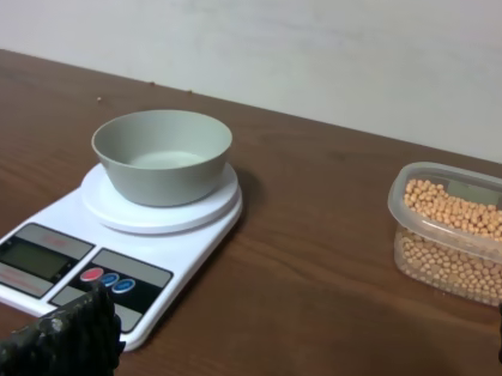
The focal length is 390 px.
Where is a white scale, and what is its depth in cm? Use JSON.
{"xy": [116, 242], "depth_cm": 31.1}
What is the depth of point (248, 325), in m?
0.282
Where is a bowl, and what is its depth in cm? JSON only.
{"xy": [161, 147], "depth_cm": 39.3}
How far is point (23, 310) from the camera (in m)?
0.263
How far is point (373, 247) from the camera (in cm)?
37.2
